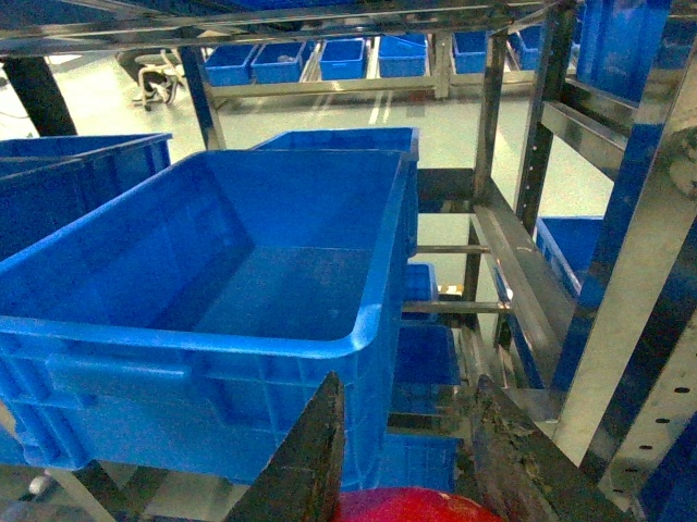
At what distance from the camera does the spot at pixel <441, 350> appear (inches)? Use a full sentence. The camera is separated from the spot at pixel <441, 350> by 36.6 inches.
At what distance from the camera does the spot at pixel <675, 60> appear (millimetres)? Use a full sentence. Seen from the camera, the spot at pixel <675, 60> lies at a depth of 234 millimetres.
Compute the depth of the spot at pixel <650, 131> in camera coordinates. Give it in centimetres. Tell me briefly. The depth of the spot at pixel <650, 131> is 25.6 centimetres.
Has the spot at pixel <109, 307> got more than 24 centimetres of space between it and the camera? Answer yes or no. Yes
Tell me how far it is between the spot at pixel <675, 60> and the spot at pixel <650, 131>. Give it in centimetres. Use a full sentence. The real-world distance between the spot at pixel <675, 60> and the spot at pixel <650, 131> is approximately 3.8 centimetres.
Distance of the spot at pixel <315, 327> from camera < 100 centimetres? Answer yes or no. Yes
